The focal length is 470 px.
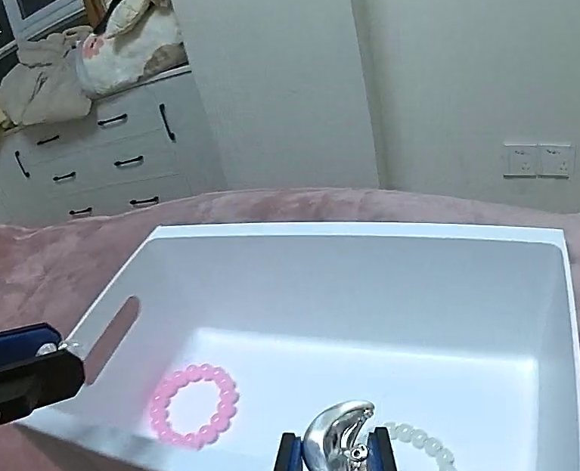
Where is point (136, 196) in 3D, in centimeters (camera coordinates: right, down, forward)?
(-58.5, -16.3, 171.7)

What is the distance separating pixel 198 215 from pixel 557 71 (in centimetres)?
87.3

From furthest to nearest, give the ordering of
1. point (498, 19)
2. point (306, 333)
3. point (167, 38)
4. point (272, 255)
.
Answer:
point (167, 38) → point (498, 19) → point (306, 333) → point (272, 255)

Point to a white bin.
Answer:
[564, 353]

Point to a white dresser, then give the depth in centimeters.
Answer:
(95, 156), 165.6 centimeters

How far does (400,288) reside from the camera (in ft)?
0.953

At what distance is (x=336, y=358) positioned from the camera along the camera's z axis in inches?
12.99

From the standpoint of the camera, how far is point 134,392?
1.060 feet

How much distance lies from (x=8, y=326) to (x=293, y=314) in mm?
378

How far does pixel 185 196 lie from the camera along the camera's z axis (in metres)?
1.648

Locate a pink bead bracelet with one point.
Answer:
(193, 406)

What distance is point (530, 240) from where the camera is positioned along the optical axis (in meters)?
0.238

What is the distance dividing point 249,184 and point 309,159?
17.7 cm

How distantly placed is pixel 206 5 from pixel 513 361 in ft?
3.045

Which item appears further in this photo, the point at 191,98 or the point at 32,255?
the point at 191,98

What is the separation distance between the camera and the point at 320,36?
2.955ft

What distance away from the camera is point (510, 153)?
1052mm

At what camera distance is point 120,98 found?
4.856ft

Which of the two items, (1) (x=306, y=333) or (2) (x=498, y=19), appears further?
(2) (x=498, y=19)

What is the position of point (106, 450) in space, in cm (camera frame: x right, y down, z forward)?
(-8.9, 9.6, 18.9)

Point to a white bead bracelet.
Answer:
[432, 451]
